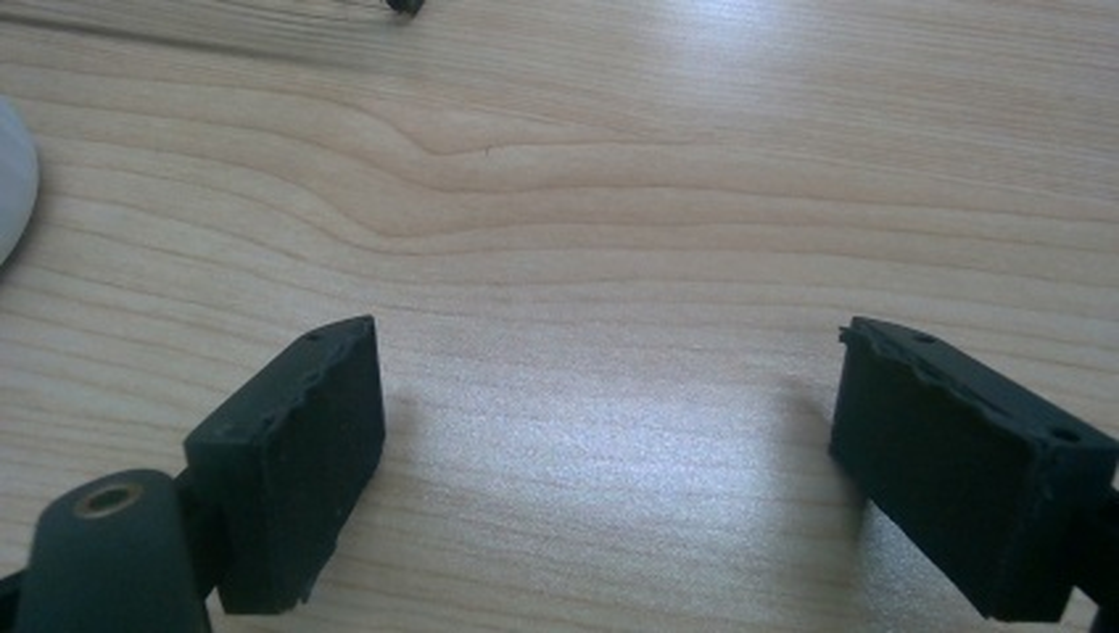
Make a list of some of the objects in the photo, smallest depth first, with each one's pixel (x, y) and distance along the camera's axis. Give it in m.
1. small black object: [1009, 494], 0.066 m
2. small black object: [265, 494], 0.067 m

